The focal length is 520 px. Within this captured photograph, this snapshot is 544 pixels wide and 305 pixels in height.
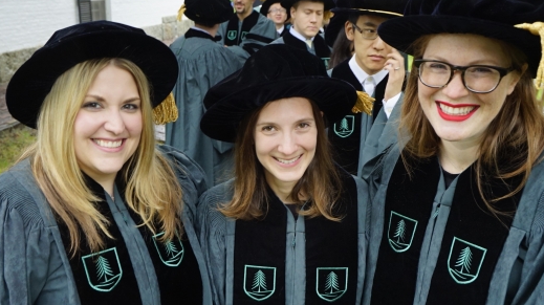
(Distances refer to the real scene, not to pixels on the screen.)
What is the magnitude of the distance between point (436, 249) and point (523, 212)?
1.03 feet

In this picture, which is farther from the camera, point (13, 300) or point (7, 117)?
point (7, 117)

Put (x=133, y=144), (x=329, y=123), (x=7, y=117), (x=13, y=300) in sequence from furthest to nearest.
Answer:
(x=7, y=117) → (x=329, y=123) → (x=133, y=144) → (x=13, y=300)

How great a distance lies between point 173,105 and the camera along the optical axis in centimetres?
224

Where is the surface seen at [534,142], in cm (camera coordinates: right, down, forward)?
(81, -3, 160)

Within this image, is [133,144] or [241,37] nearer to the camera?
[133,144]

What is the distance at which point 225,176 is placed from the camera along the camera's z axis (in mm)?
2710

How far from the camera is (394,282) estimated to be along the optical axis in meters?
1.86

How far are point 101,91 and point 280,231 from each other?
82 centimetres

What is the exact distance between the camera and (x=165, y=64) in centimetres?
186

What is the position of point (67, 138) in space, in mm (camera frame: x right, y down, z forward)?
(-655, -43, 1661)

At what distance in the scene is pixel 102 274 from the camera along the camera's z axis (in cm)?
165

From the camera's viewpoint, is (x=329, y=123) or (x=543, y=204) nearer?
(x=543, y=204)

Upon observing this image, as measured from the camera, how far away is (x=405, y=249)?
184 cm

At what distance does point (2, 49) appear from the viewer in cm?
950

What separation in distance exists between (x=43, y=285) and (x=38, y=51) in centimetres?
71

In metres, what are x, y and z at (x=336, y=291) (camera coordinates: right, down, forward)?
(0.25, 0.54, 1.95)

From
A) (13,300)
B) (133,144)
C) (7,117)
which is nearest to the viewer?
(13,300)

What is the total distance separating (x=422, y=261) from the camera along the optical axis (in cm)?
178

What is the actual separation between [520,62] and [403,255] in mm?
747

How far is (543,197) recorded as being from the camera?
1533 mm

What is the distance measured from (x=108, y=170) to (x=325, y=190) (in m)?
0.82

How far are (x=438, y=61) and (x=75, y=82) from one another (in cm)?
115
